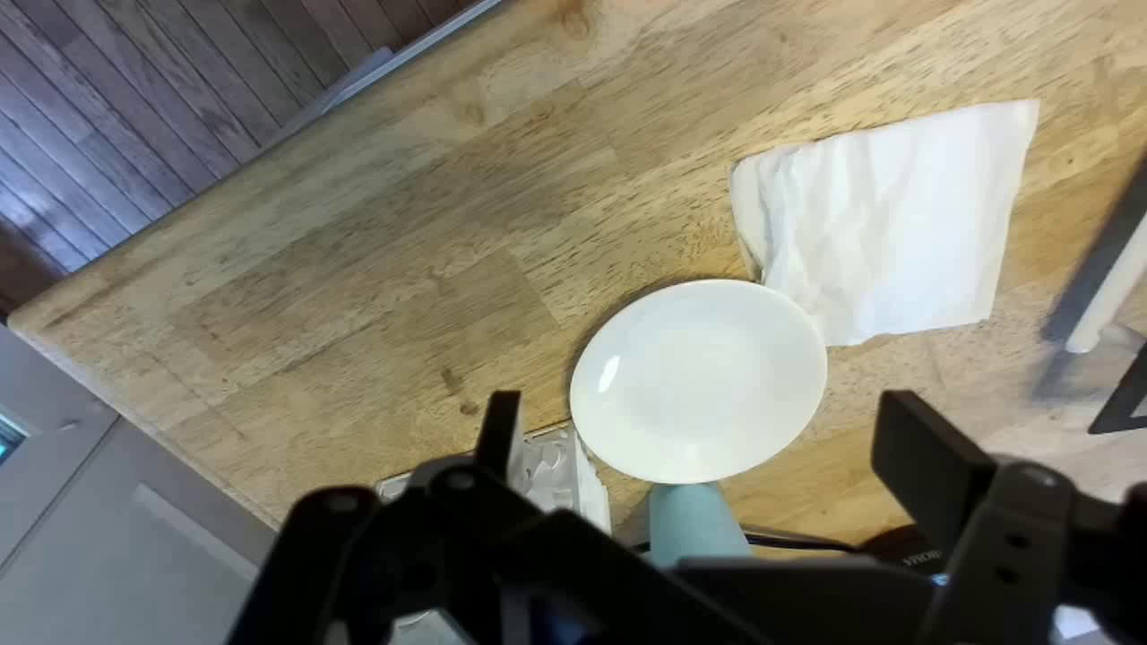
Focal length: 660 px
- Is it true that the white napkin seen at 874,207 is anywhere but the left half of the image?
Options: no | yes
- yes
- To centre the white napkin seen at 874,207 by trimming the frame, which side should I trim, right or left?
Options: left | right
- left
